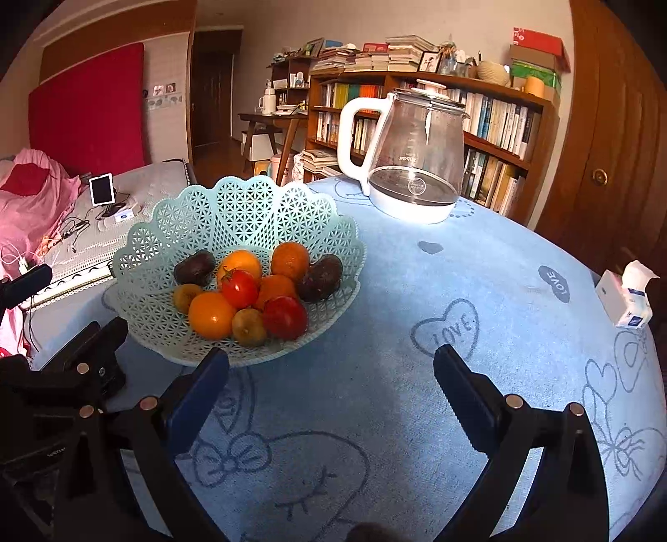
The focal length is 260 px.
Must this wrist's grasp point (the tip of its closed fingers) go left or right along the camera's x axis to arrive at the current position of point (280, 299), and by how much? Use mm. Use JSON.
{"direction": "left", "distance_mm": 34}

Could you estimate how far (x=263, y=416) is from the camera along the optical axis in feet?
0.468

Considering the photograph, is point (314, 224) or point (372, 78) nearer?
point (314, 224)

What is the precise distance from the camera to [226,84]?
12.659 ft

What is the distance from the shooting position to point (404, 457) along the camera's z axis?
126 millimetres

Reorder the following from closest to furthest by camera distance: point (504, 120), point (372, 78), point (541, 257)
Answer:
point (541, 257)
point (504, 120)
point (372, 78)

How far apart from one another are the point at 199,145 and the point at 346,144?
525.5cm

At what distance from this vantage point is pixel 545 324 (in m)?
0.209

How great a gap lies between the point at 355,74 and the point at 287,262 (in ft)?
4.936

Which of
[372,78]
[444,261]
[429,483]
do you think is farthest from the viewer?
[372,78]

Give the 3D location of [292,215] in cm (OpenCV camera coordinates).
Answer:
(-4.2, -6.3, 26.8)

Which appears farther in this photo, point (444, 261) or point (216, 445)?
point (444, 261)

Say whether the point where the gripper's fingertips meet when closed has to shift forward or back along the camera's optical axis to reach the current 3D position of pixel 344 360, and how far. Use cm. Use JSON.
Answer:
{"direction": "forward", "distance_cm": 5.3}

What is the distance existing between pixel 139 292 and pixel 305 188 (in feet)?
0.624

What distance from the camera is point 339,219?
9.31 inches

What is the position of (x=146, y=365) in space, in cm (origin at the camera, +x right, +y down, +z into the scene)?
(-14.2, 7.0, 15.1)

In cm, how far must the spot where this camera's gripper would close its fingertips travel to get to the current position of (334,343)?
6.6

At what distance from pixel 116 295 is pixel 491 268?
38.6cm

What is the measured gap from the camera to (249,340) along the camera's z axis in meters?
0.162

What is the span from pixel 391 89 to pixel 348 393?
138.9 centimetres

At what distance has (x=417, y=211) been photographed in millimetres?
337

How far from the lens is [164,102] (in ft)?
7.631

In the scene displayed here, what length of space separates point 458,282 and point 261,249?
0.214 metres

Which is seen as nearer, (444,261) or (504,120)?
(444,261)

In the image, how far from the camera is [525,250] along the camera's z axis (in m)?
0.323

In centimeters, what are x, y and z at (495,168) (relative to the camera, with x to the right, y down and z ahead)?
(66.0, -42.6, 81.4)

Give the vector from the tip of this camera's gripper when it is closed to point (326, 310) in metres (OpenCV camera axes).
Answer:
(-0.005, -0.012, 0.042)
